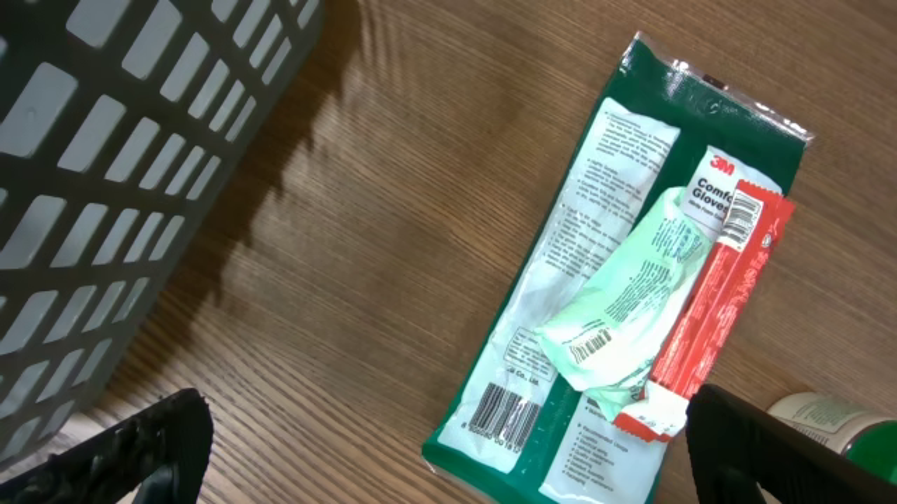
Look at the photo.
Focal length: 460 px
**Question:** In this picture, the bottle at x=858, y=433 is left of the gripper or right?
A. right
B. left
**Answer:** A. right

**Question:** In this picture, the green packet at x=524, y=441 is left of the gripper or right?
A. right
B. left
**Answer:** A. right

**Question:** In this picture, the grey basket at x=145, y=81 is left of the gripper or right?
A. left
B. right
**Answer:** A. left

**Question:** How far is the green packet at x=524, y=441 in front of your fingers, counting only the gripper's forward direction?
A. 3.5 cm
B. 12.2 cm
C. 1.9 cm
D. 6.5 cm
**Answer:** B. 12.2 cm

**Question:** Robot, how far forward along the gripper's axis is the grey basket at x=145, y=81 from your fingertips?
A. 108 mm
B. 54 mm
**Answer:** A. 108 mm

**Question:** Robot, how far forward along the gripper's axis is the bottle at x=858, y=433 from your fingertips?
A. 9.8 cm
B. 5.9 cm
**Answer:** A. 9.8 cm

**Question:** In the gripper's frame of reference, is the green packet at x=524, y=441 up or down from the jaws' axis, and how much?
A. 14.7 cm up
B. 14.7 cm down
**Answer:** B. 14.7 cm down

